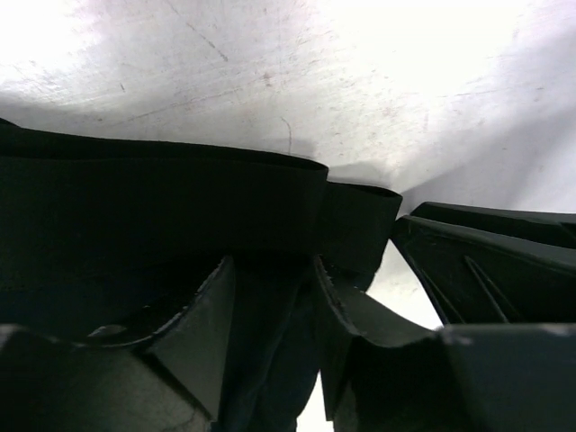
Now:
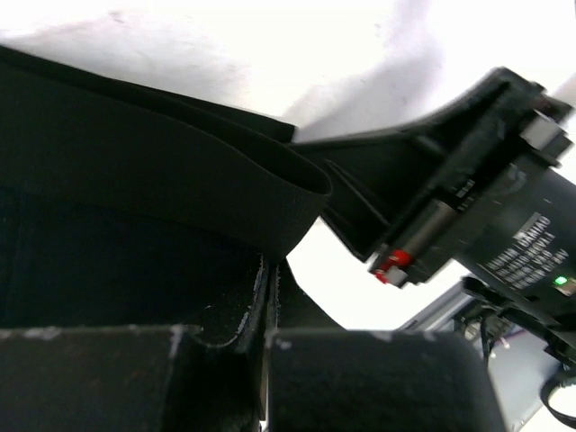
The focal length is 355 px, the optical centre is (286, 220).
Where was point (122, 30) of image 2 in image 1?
[275, 94]
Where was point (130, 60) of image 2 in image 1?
[276, 127]
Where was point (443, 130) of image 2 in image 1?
moved
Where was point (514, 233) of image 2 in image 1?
out of view
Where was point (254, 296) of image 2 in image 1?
on the gripper
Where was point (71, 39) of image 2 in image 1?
[221, 104]
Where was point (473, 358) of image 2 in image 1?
on the gripper
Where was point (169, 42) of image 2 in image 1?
[320, 108]
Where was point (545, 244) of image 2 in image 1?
out of view
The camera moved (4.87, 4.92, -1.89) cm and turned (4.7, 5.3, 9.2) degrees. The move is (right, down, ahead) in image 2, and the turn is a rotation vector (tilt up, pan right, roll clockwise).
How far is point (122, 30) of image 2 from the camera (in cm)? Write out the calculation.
Match in image 1: (275, 94)
Lens distortion: small
Corrected for the turn = (275, 94) rotated by (-4.7, -5.3, -9.2) degrees = (225, 131)
Shift in x = 225 - 122 = 103 px
Pixels from centre = 225 - 286 = -61 px
Depth = (focal length · move right - pixels from centre · move ahead) / shift = (355 · 4.87 - (-61) · (-1.89)) / 103 = (1728.85 - 115.29) / 103 = 1613.56 / 103 = 15.7 cm
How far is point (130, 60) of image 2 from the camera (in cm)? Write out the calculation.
Match in image 1: (276, 127)
Lens distortion: small
Corrected for the turn = (276, 127) rotated by (-4.7, -5.3, -9.2) degrees = (231, 162)
Shift in y = 162 - 60 = 102 px
Pixels from centre = 162 - 220 = -58 px
Depth = (focal length · move down - pixels from centre · move ahead) / shift = (355 · 4.92 - (-58) · (-1.89)) / 102 = (1746.6 - 109.62) / 102 = 1636.98 / 102 = 16.0 cm
